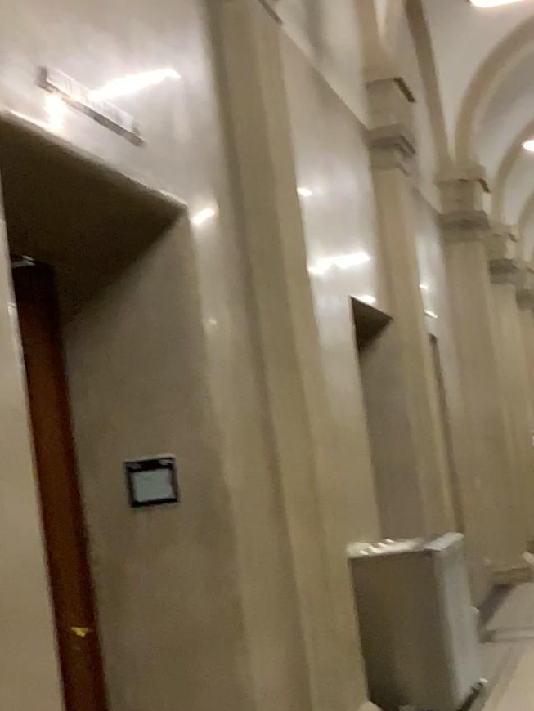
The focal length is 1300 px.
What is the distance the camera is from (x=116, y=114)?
15.5 ft

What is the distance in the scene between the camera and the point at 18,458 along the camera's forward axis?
3.67m

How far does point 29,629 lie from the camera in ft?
11.3

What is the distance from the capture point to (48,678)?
341 cm

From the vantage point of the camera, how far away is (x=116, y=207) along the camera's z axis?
4996 mm
